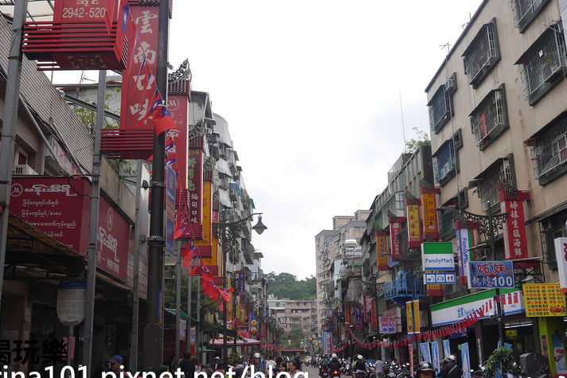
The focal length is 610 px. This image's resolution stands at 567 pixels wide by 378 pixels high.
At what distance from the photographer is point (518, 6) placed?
27.2 m

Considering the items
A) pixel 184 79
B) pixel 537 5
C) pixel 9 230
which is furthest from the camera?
pixel 537 5

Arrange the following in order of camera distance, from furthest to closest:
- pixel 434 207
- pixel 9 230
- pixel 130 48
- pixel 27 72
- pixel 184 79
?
pixel 434 207 → pixel 184 79 → pixel 27 72 → pixel 130 48 → pixel 9 230

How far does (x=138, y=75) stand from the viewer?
43.2 ft

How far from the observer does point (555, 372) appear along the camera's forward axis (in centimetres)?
2460

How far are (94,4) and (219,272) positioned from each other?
992 inches

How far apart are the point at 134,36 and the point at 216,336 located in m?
49.6

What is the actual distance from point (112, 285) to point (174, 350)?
20.5m

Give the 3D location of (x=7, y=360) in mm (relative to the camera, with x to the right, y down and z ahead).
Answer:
(-4098, 2541, 8957)

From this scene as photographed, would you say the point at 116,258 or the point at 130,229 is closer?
the point at 116,258

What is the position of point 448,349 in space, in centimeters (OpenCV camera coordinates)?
(1027, 1001, 3866)

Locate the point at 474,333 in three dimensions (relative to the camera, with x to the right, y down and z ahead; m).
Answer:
(11.05, 8.40, 36.04)

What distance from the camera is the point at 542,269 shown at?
25.2m

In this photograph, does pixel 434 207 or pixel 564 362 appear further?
pixel 434 207

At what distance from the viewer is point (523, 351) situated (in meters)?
28.5

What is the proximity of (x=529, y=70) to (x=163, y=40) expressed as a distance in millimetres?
21570

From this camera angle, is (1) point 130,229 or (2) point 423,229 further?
(2) point 423,229

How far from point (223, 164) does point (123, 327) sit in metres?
43.1

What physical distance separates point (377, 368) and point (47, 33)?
3475 cm

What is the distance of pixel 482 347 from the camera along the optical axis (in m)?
32.6

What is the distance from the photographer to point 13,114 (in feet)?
27.2

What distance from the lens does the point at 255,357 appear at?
1326 inches

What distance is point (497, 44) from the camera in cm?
2978
